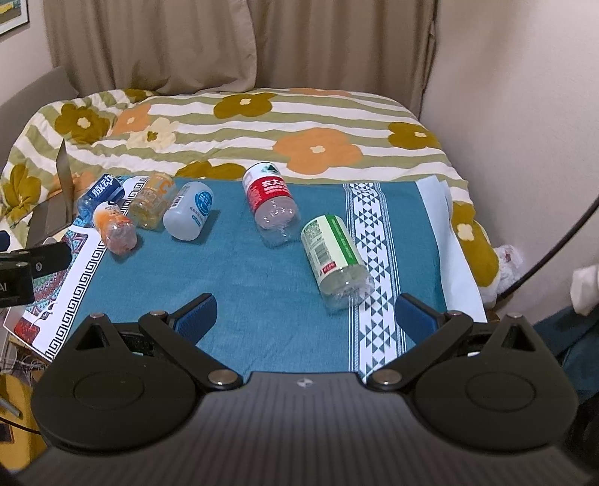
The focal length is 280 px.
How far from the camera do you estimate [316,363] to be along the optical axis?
282 mm

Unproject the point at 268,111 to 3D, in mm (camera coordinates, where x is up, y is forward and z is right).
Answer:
(472, 1039, -138)

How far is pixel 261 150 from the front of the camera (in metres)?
0.876

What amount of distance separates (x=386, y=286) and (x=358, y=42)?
1.320 meters

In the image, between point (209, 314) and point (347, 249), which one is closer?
point (209, 314)

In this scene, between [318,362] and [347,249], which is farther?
[347,249]

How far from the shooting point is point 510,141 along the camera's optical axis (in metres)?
0.665

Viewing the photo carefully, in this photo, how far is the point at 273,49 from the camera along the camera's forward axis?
120.6 cm

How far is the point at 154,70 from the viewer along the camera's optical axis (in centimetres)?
125.1

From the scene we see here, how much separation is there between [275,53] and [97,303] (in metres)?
1.368

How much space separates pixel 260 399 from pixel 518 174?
2.985 ft

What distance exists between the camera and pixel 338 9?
1030 millimetres

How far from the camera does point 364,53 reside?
121.1cm

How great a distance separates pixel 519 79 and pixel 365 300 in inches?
32.49

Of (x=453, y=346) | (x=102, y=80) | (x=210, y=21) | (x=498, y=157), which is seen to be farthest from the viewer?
(x=102, y=80)

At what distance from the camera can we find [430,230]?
41.5 centimetres

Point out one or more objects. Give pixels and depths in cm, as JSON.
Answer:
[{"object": "green-labelled cup", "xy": [335, 254], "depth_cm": 31.0}, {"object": "red-labelled cup", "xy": [271, 200], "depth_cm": 36.8}]

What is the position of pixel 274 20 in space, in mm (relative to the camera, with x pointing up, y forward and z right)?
(1029, 1086, -143)
